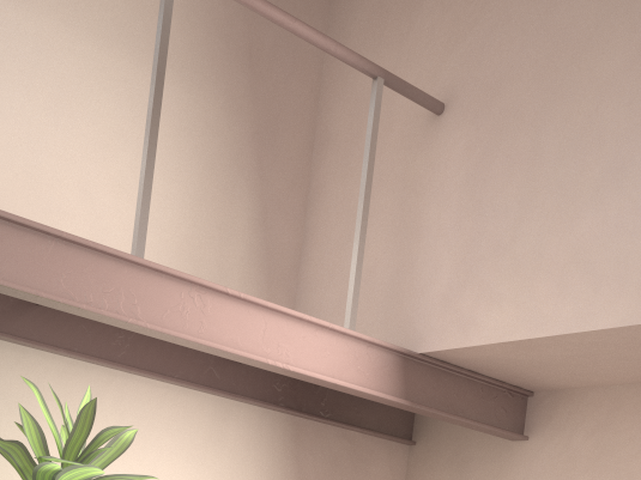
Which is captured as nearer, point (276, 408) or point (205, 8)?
point (276, 408)

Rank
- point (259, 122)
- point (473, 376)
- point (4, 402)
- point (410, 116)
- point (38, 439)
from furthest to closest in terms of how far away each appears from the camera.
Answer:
point (259, 122) > point (410, 116) > point (473, 376) > point (4, 402) > point (38, 439)

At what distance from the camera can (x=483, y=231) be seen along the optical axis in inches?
164

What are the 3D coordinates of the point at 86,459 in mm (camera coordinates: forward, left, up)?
(3246, 697, -627)

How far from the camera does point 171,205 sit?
465 cm

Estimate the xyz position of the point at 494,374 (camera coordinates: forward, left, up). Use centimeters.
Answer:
(439, -69, -51)

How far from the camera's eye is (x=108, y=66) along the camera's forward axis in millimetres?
4585

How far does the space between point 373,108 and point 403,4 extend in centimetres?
78

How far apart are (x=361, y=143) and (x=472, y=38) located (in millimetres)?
647

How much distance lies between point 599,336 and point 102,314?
1.60m

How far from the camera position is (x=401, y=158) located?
15.3 feet

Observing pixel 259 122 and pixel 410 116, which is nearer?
pixel 410 116

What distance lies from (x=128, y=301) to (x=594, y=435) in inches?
76.0

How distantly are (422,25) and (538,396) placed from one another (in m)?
1.53

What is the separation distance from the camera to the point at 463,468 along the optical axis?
479cm

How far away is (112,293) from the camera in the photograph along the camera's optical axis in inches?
137

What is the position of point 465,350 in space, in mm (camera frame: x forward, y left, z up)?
(4089, -532, -385)

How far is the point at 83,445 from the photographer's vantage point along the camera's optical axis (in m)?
3.43

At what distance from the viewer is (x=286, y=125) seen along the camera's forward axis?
5.09m

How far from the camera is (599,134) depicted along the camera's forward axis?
3861mm

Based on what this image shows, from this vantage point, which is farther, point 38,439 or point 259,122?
point 259,122

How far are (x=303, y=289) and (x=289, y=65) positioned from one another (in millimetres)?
936

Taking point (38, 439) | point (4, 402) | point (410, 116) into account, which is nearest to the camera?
point (38, 439)
